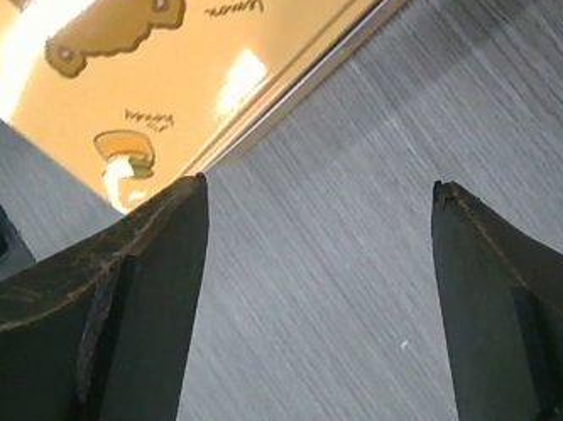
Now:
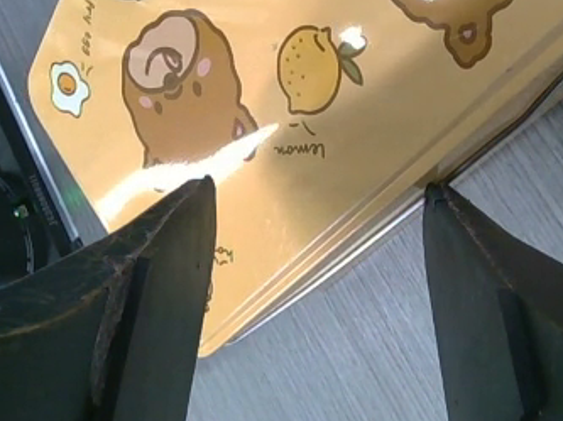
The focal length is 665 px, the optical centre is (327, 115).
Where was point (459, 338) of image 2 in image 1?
on the gripper
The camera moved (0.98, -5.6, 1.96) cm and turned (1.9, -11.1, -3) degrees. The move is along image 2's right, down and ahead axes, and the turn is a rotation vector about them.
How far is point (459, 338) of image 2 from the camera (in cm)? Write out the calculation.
Match in image 1: it moves with the camera, so can't triangulate
Depth by eye ≈ 10.6 cm
